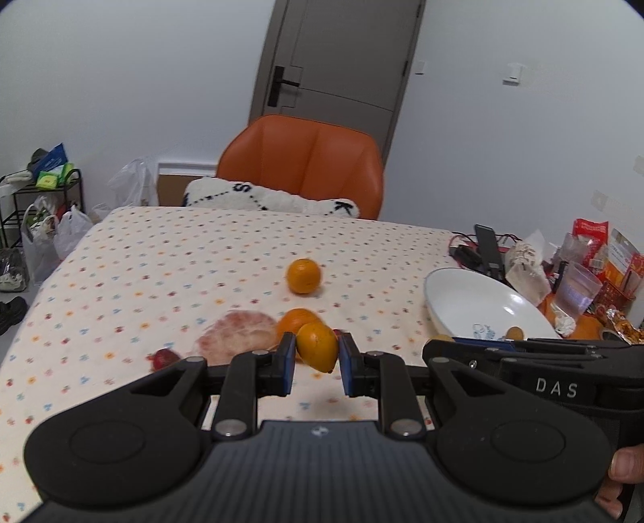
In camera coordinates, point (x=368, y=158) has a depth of 0.78 m.
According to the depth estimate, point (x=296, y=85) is 1.43 m from the camera.
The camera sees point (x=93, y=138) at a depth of 1.22 m.
